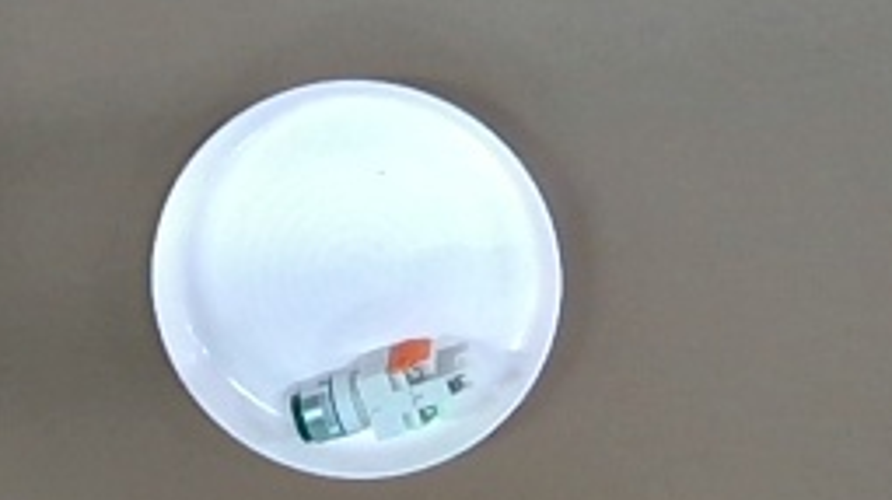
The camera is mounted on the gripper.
object width the pink plate: 18.6 centimeters
